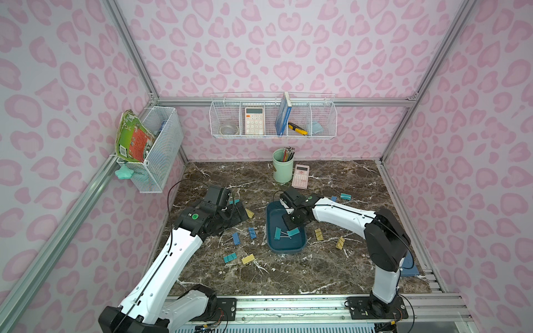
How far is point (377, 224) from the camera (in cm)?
53.3
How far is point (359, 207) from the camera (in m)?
1.018
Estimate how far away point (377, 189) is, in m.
1.100
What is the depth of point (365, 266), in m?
0.850
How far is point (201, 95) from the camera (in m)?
0.966
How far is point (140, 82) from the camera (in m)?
0.873
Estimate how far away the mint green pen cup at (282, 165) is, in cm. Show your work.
True size ≈ 10.6 cm
Endpoints: (272, 165), (293, 165)
Size in pixels = 293 - 272 = 21 px
Focal length ≈ 210 px
Distance from the camera = focal length * true size / size in pixels = 210 * 10.6 / 21 = 106.0 cm
